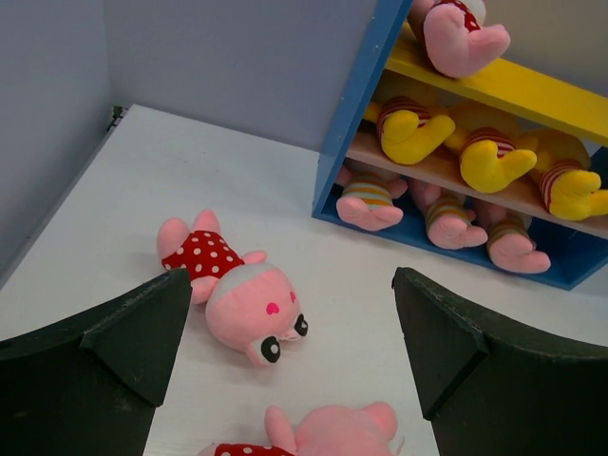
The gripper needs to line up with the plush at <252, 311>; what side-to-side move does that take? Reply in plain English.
Roughly 5.0 cm left for the plush at <252, 311>.

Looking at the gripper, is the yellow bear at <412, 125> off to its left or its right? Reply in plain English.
Pretty sure it's right.

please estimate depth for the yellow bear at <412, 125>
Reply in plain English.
Estimated at 48.8 cm.

